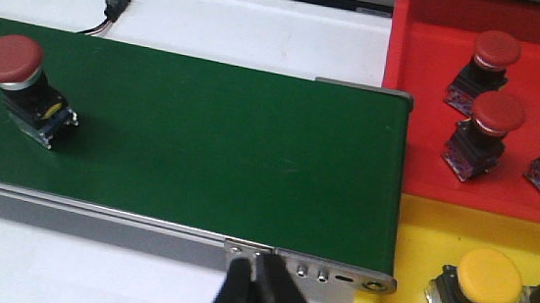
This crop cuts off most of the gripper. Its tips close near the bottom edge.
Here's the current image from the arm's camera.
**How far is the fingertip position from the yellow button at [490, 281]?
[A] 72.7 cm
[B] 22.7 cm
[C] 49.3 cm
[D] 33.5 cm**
B

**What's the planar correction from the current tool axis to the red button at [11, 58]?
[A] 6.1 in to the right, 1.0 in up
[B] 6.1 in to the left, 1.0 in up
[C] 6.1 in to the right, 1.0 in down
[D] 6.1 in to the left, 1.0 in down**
B

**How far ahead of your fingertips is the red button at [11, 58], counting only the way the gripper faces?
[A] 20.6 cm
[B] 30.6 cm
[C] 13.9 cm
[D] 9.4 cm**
A

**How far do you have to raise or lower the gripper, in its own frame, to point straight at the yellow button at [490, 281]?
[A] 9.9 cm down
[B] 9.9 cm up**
A

